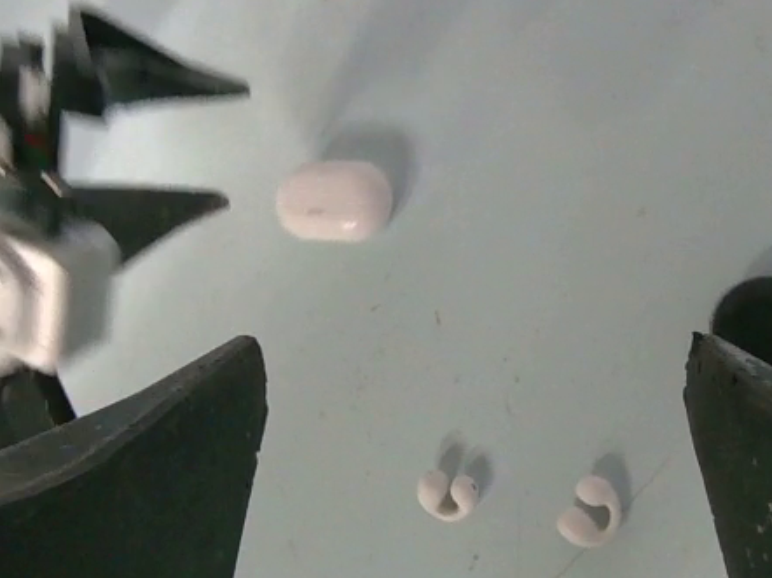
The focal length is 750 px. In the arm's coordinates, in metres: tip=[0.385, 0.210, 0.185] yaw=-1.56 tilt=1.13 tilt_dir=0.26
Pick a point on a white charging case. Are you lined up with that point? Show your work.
White charging case: pixel (334, 198)
Going straight down, the gripper lands at: (675, 376)
Error right in the image ≈ -0.165 m
Error up in the image ≈ 0.092 m
Image right, in the arm's axes = (cos(yaw), sin(yaw)) = (cos(-1.56), sin(-1.56)) = (0.011, -1.000)
Image up, in the arm's axes = (-sin(yaw), cos(yaw)) = (1.000, 0.011)
Move = error right × image right + error up × image up = -0.165 × (0.011, -1.000) + 0.092 × (1.000, 0.011) = (0.090, 0.166) m
Target = tip + move = (0.385, 0.210) + (0.090, 0.166) = (0.475, 0.376) m
Length of the move = √(0.090² + 0.166²) = 0.189 m
Lined up (within 0.02 m)? 0.189 ≥ 0.02, so no
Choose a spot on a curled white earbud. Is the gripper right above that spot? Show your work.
Curled white earbud: pixel (448, 496)
Going straight down, the gripper lands at: (675, 376)
Error right in the image ≈ -0.108 m
Error up in the image ≈ -0.052 m
Image right, in the arm's axes = (cos(yaw), sin(yaw)) = (cos(-1.56), sin(-1.56)) = (0.011, -1.000)
Image up, in the arm's axes = (-sin(yaw), cos(yaw)) = (1.000, 0.011)
Move = error right × image right + error up × image up = -0.108 × (0.011, -1.000) + (-0.052) × (1.000, 0.011) = (-0.053, 0.107) m
Target = tip + move = (0.385, 0.210) + (-0.053, 0.107) = (0.332, 0.317) m
Length of the move = √((-0.053)² + 0.107²) = 0.119 m
Lined up (within 0.02 m)? 0.119 ≥ 0.02, so no
